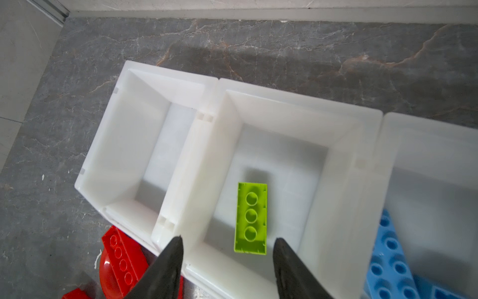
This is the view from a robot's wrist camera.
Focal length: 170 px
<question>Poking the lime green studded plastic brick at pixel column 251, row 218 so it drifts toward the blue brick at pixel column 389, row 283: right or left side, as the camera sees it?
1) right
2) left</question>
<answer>2</answer>
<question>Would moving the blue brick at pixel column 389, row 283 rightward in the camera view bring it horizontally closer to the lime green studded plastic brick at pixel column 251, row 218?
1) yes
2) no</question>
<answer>2</answer>
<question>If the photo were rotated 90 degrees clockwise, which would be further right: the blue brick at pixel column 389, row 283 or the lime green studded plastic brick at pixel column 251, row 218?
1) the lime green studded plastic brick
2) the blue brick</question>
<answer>1</answer>
